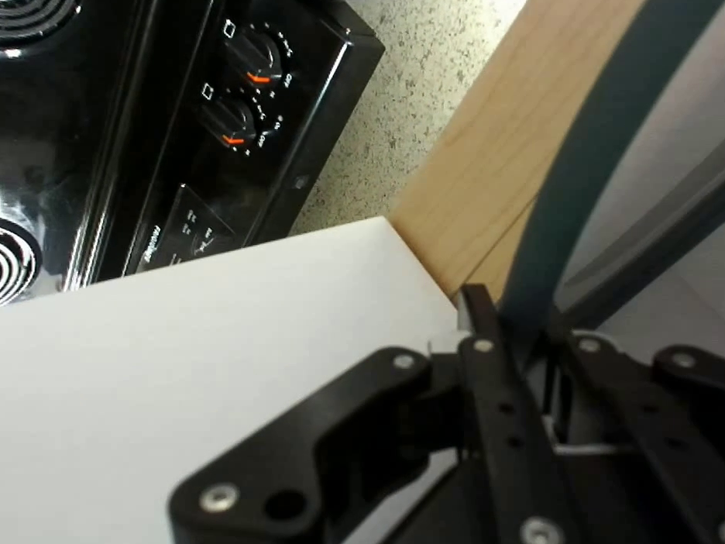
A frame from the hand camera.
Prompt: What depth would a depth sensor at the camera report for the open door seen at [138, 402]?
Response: 168 mm.

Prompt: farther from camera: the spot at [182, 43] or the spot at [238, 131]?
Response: The spot at [182, 43].

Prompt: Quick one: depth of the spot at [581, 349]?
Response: 124 mm.

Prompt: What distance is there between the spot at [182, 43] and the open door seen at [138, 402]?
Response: 601 mm.

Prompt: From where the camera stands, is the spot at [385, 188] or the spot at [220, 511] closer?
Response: The spot at [220, 511].

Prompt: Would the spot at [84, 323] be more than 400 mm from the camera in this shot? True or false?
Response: False.

